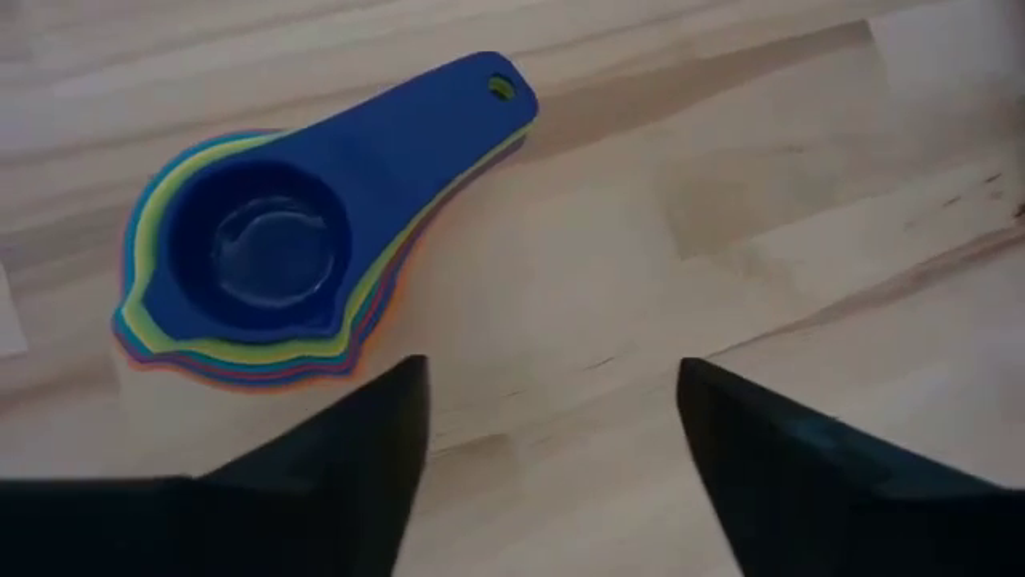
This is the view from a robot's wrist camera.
Quick one: the handles narrower than 7.9 centimetres? Write 1 for yes and 0 for no.
1

The measuring cups doesn't move. Which way, right or left, does the handles need to travel in the image to reach it?
Left

Hey, in this wrist-cam shot, is the handles down or up from the measuring cups?
Up

